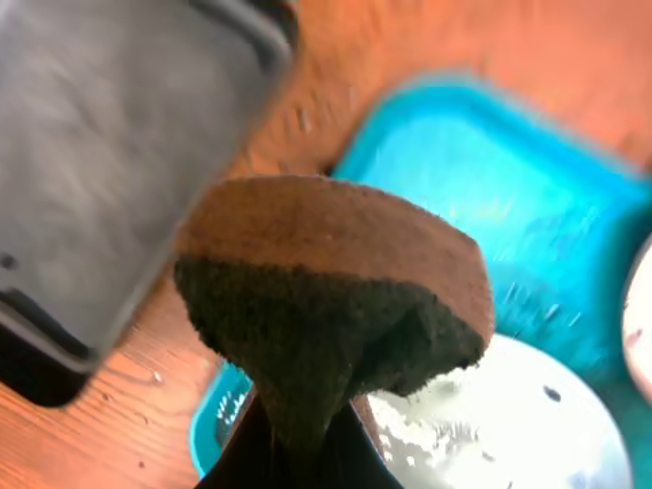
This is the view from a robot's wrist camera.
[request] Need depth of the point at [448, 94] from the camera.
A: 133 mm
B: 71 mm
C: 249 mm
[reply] C
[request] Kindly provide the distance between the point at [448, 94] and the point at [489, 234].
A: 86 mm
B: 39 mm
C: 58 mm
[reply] A
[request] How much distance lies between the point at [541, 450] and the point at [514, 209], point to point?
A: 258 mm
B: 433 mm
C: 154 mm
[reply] C
